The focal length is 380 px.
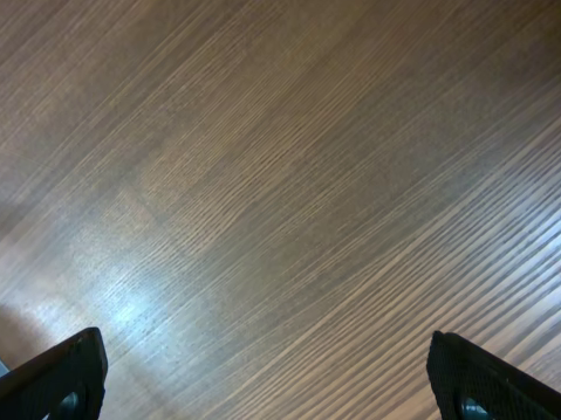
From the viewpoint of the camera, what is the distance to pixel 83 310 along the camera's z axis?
14.91 inches

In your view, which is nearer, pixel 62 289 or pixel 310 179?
pixel 310 179

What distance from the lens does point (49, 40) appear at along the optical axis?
360mm

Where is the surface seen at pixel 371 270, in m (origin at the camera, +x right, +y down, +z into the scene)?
(0.081, 0.054, 0.340)

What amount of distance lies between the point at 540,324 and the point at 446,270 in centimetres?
9.1

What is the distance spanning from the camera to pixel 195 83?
34.6 cm

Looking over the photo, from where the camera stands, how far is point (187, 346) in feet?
1.208

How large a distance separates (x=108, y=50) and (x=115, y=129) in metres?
0.073

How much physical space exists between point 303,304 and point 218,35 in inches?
10.09

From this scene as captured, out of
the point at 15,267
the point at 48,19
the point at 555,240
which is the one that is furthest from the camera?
the point at 15,267

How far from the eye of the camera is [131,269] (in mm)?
368

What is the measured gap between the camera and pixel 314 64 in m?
0.331

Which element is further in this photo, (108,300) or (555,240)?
(108,300)

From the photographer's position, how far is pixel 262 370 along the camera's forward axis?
14.20 inches

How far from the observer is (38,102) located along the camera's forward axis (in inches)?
14.42

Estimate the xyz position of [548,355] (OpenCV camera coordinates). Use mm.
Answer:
(232, 125, 328)

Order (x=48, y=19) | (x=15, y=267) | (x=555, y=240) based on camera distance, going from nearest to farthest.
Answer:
1. (x=555, y=240)
2. (x=48, y=19)
3. (x=15, y=267)

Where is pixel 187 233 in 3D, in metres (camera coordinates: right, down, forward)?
(-0.087, 0.022, 0.358)

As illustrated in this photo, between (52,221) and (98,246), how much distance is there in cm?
5.5

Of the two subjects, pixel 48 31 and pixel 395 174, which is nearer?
pixel 395 174

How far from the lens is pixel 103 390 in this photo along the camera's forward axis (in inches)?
3.68

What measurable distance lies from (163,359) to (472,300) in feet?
0.965

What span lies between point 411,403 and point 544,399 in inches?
12.96
